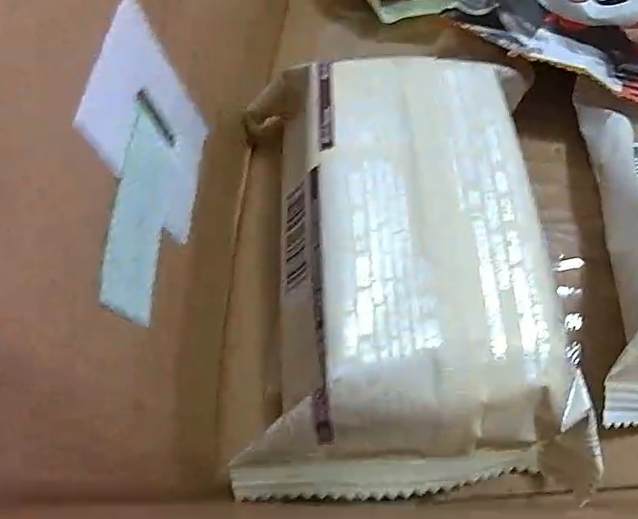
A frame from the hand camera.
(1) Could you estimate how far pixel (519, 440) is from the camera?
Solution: 9.4cm
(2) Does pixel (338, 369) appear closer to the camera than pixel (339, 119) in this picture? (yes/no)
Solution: yes
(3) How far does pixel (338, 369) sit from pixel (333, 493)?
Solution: 2.7cm
